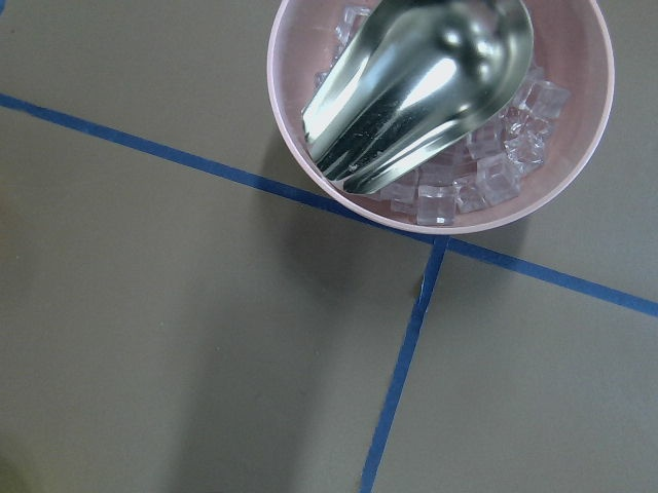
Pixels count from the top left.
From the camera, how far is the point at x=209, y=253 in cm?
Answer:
36.1 centimeters
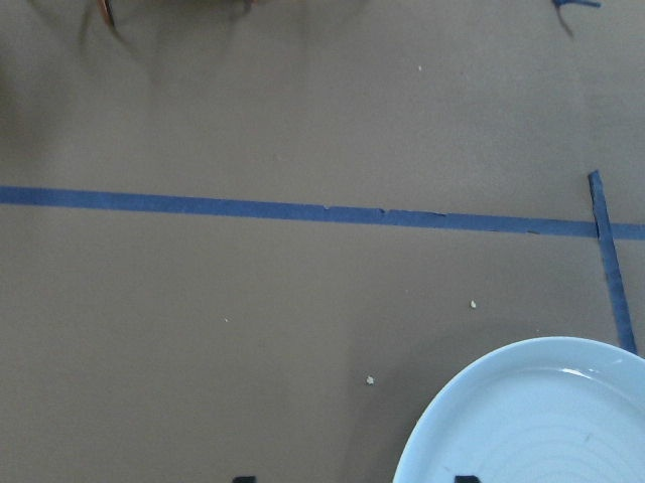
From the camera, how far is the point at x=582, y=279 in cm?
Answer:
26.2 centimeters
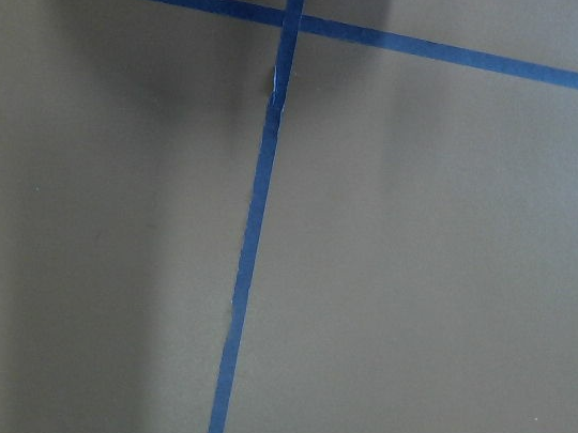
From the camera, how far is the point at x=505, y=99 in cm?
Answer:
31.5 centimeters
